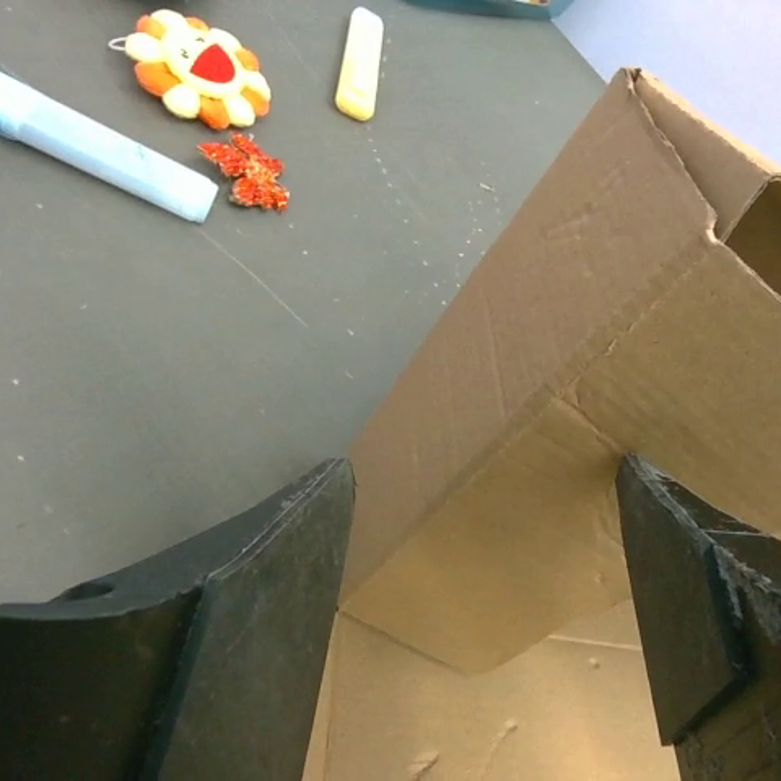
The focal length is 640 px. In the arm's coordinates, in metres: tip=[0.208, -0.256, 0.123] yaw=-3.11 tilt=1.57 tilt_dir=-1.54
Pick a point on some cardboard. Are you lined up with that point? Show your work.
Cardboard: pixel (641, 316)
Going straight down, the gripper lands at: (397, 549)
Offset right in the image ≈ 0.004 m
Offset up in the image ≈ 0.010 m
Image right, in the arm's axes = (cos(yaw), sin(yaw)) = (cos(-3.11), sin(-3.11)) = (-1.000, -0.032)
Image up, in the arm's axes = (-sin(yaw), cos(yaw)) = (0.032, -1.000)
Move = offset right × image right + offset up × image up = 0.004 × (-1.000, -0.032) + 0.010 × (0.032, -1.000) = (-0.004, -0.010) m
Target = tip + move = (0.208, -0.256) + (-0.004, -0.010) = (0.204, -0.266) m
Distance to move = √((-0.004)² + (-0.010)²) = 0.011 m
Lined up (within 0.02 m)? 0.011 < 0.02, so yes
